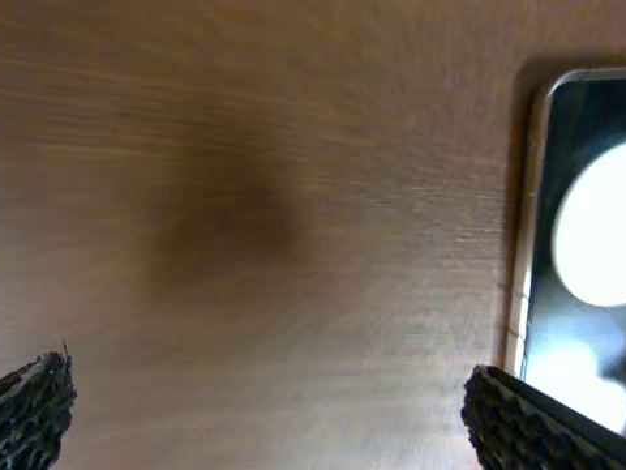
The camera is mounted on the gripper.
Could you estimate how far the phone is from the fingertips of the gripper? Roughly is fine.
13 cm.
